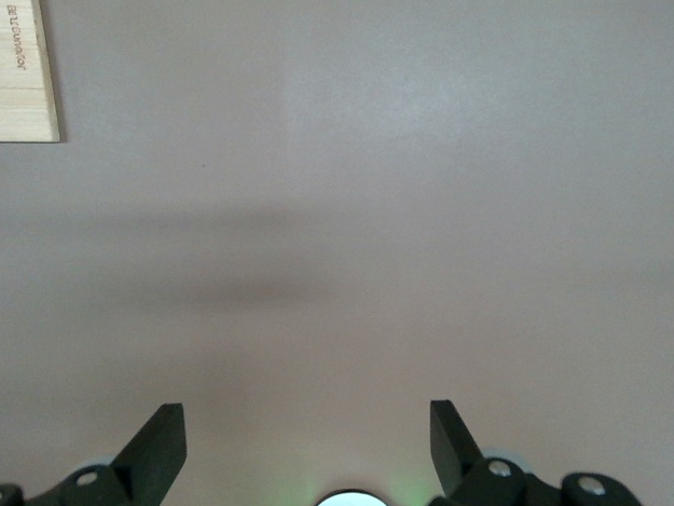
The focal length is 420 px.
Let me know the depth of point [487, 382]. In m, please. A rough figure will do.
Approximately 0.63 metres
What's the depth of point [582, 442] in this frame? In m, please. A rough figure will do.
Approximately 0.66 metres
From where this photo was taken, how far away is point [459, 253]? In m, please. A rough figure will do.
Approximately 0.58 metres
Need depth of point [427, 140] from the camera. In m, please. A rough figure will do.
Approximately 0.55 metres
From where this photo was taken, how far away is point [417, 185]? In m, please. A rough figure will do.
Approximately 0.56 metres
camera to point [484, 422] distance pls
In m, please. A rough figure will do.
Approximately 0.65 metres
